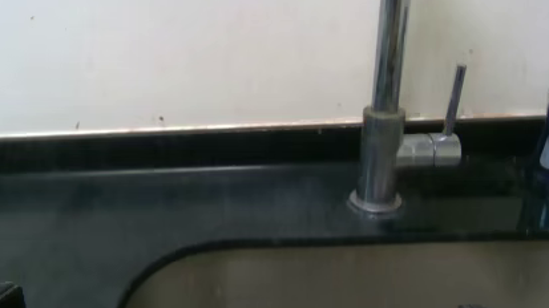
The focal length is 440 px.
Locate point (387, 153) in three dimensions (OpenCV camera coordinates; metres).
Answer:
(0.099, 0.000, 0.397)

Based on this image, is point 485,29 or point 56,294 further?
point 485,29

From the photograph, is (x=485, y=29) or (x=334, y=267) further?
(x=485, y=29)

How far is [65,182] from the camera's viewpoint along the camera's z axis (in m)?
0.477

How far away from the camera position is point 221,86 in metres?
0.478

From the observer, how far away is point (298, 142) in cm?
48.8

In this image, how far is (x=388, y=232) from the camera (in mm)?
381

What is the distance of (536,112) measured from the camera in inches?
20.26

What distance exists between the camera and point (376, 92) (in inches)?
15.41

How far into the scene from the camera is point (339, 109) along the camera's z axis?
493 mm

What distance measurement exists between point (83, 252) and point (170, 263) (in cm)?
8.0

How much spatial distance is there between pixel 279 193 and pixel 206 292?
0.417 ft

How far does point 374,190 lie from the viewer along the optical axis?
410 mm

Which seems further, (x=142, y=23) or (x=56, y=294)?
(x=142, y=23)

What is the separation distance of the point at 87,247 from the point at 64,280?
42mm

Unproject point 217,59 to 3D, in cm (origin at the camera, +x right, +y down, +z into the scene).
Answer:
(-6.2, -10.1, 46.5)

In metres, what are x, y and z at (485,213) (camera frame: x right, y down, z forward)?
(0.191, 0.054, 0.411)

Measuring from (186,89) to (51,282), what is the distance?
24.1cm

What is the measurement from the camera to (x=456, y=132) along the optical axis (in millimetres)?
505

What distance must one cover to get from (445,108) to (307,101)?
156 mm

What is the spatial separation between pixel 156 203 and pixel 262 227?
0.385 ft
